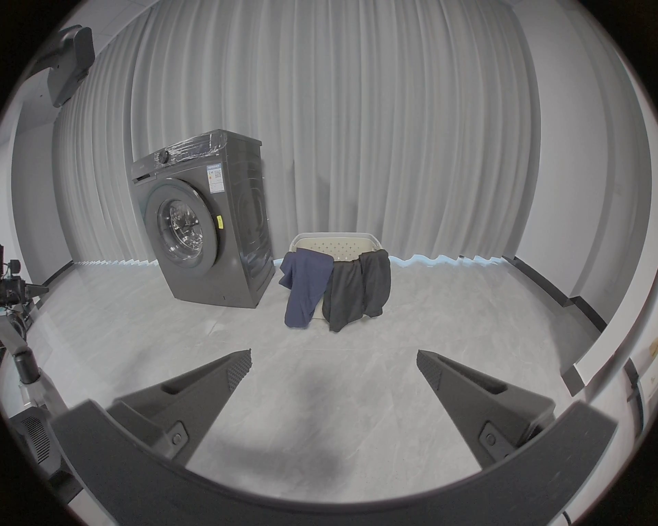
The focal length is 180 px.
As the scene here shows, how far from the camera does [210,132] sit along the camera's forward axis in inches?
19.40

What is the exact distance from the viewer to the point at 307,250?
674 millimetres

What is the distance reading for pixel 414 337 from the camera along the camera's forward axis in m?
0.732

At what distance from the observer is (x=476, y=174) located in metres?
0.982

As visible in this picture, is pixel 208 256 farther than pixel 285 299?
No

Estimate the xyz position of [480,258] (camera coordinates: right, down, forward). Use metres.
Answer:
(1.424, -0.043, 1.378)

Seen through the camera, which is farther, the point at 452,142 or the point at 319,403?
the point at 452,142

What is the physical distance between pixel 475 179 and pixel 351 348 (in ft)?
4.583

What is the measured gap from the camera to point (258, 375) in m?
0.581

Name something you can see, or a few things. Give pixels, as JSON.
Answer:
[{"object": "plain wall", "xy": [583, 171]}]

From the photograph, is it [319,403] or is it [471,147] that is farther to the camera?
[471,147]

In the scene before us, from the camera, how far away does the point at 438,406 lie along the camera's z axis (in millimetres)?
448

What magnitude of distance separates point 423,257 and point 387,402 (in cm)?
121.4

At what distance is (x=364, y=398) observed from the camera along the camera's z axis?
512 millimetres

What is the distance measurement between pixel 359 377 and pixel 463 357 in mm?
469

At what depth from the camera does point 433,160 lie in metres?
0.986

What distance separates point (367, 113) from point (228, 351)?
1.446 m

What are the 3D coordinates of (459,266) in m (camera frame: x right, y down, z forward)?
(1.068, 0.033, 1.281)
